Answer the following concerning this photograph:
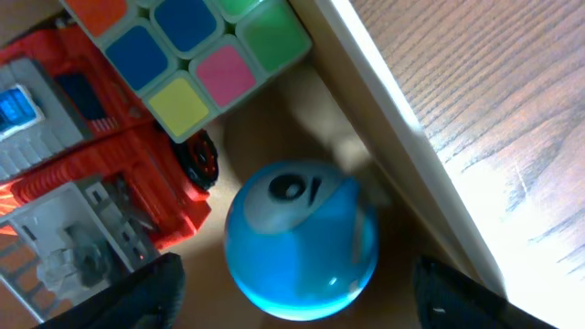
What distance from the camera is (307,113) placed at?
0.503 ft

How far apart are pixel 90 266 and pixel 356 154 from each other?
0.407 feet

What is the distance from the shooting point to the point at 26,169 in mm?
91

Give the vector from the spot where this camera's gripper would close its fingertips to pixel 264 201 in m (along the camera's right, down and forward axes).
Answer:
(-0.011, -0.019, 0.020)

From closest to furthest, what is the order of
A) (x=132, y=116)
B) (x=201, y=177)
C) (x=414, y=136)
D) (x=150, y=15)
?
(x=414, y=136) → (x=150, y=15) → (x=132, y=116) → (x=201, y=177)

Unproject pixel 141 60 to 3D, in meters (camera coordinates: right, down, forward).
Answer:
(-0.047, -0.032, 0.090)

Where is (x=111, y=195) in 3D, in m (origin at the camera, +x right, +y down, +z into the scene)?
(-0.062, 0.010, 0.099)

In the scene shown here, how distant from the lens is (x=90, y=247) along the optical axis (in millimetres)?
94

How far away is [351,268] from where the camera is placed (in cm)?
10.9

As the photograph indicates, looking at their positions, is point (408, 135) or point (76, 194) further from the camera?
point (76, 194)

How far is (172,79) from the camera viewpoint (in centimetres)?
9.1

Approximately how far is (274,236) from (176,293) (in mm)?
37

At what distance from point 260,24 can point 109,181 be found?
73 millimetres

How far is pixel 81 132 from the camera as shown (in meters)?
0.09

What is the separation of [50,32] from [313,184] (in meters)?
0.10

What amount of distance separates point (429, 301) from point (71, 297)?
0.11 m

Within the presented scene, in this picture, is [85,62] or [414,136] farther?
[85,62]

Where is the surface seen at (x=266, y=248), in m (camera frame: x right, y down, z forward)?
(-0.011, 0.031, 0.110)

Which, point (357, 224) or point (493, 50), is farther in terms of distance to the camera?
point (493, 50)

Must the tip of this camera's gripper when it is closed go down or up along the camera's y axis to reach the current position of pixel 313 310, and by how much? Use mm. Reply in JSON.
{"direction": "down", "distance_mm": 19}

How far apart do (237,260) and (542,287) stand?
20.0 cm

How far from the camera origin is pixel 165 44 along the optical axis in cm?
8.9

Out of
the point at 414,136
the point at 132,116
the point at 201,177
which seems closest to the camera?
the point at 414,136

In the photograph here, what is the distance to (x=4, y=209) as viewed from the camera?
98 millimetres

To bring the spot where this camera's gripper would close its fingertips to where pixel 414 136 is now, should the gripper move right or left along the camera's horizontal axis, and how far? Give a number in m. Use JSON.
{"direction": "right", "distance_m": 0.024}

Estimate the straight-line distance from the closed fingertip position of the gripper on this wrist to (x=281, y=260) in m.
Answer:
0.01

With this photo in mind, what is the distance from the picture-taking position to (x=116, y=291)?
6.8 centimetres
